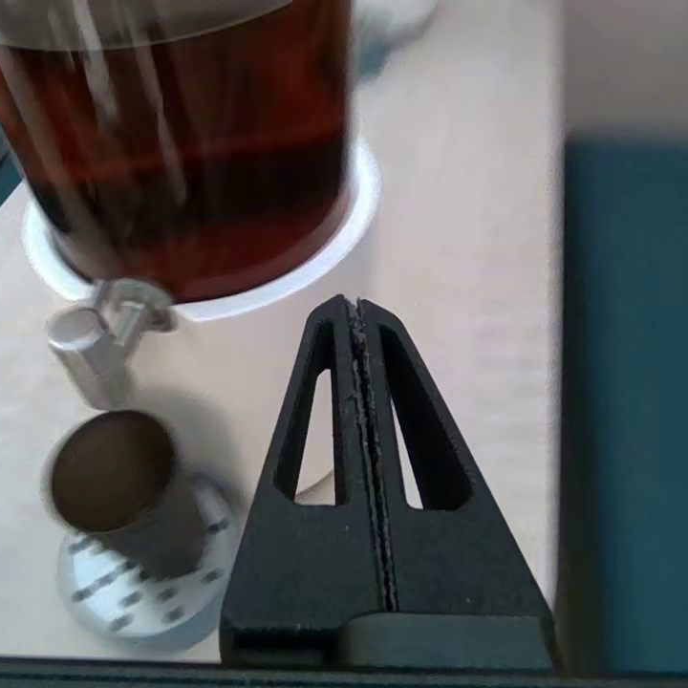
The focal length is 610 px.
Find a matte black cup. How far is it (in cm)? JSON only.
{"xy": [120, 483], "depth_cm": 34.1}
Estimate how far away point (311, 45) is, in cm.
23.3
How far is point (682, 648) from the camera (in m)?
0.612
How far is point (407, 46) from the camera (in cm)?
89.4
